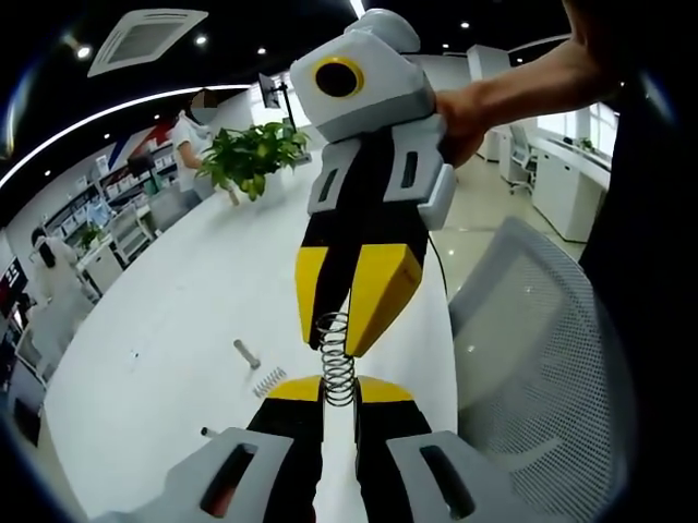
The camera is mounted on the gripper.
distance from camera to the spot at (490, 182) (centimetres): 277.3
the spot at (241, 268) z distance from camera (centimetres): 50.0
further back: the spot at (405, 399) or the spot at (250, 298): spot at (250, 298)
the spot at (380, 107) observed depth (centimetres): 10.3
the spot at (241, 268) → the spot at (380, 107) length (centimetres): 48.0
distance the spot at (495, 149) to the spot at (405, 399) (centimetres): 483.4
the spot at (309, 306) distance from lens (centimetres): 10.3
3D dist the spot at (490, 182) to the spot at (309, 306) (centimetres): 373.6
